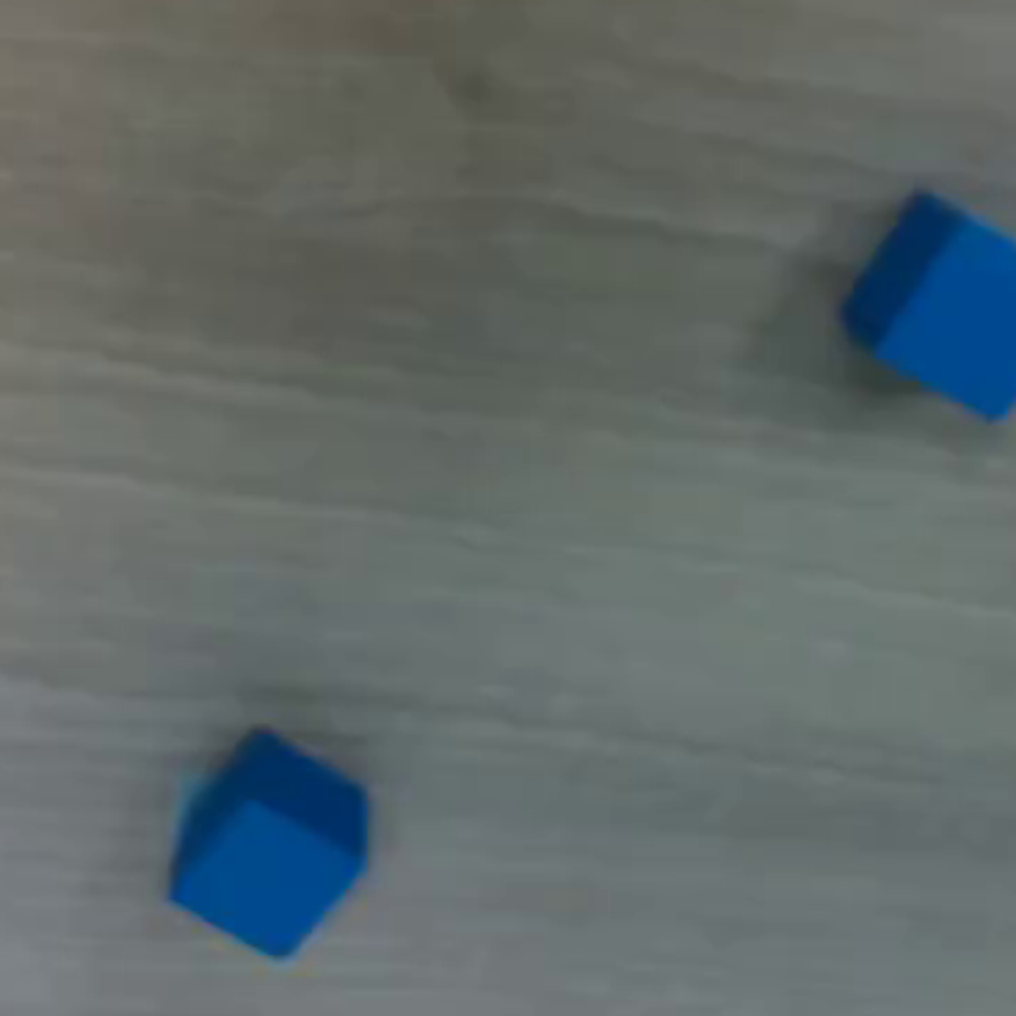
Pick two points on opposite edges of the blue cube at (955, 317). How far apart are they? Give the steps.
True size ~ 2.5 cm
Endpoints: (918, 376), (1007, 237)
Apparent size = sqrt((1007 - 918)**2 + (376 - 237)**2) = 165 px
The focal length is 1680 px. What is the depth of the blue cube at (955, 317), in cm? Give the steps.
Depth = focal length * true size / apparent size = 1680 * 2.5 / 165 = 25.5 cm
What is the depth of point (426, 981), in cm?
33.6
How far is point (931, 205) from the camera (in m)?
0.276
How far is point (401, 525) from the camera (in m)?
0.298
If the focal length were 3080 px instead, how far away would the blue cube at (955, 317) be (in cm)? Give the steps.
Depth = focal length * true size / apparent size = 3080 * 2.5 / 165 = 46.7 cm
